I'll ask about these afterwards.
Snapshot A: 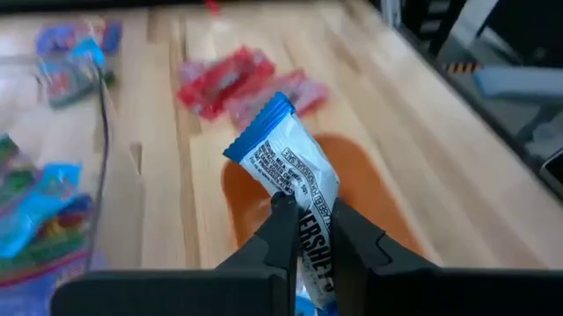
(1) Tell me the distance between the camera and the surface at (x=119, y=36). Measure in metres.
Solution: About 0.382m.
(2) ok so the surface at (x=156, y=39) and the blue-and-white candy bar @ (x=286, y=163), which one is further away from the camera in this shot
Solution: The surface at (x=156, y=39).
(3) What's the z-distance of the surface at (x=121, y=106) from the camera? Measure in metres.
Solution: About 0.301m.
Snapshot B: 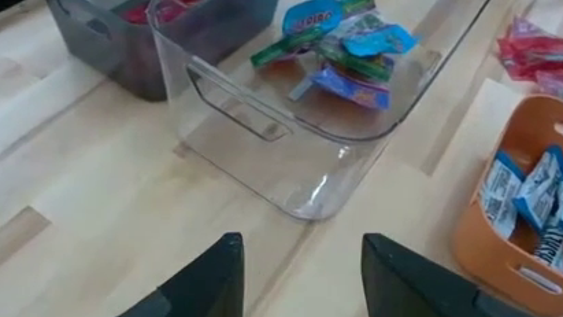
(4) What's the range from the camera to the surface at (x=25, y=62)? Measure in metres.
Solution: About 0.368m.
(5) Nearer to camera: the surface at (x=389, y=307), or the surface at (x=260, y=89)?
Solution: The surface at (x=389, y=307).
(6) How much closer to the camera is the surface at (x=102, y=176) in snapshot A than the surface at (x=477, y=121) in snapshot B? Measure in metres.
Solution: 0.163m.
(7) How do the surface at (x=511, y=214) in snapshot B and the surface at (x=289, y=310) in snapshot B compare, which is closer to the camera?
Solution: The surface at (x=289, y=310) in snapshot B.
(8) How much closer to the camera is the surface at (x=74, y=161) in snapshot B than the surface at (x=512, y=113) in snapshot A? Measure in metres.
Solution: 0.360m.
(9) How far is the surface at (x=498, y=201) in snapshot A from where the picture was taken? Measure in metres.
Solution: About 0.255m.
